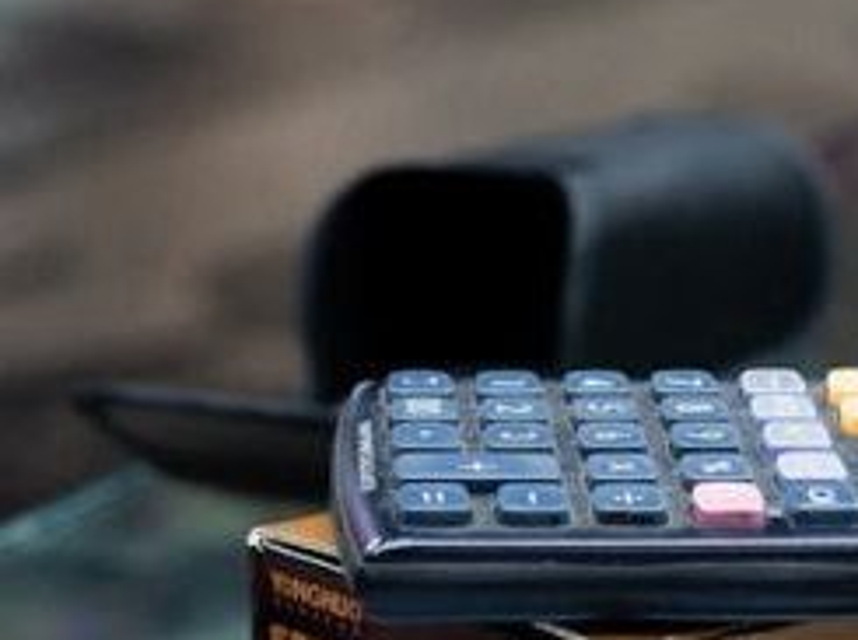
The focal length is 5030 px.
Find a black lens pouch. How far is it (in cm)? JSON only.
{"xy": [520, 281], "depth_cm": 120.3}
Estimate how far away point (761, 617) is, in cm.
81.4
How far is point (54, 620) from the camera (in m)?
1.119
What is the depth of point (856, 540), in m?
0.815
